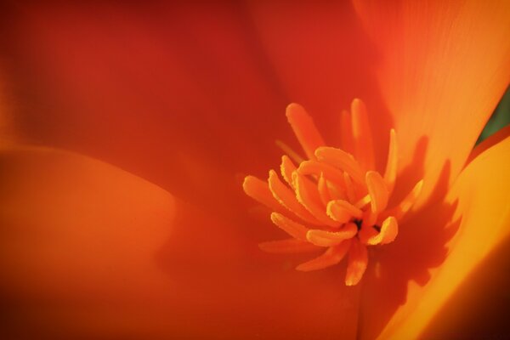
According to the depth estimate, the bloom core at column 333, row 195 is eighty millimetres from the camera.
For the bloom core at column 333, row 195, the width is thirteen millimetres.
